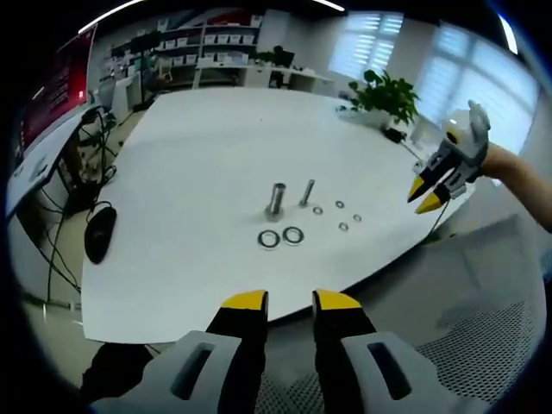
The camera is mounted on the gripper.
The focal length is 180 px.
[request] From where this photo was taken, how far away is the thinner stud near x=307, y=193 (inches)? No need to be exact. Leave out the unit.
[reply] 14
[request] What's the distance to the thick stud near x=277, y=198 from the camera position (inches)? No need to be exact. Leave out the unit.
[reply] 11
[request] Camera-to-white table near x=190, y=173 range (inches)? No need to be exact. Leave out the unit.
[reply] 14
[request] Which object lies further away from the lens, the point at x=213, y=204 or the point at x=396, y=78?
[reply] point at x=396, y=78
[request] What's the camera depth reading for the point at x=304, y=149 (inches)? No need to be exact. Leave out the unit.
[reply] 20
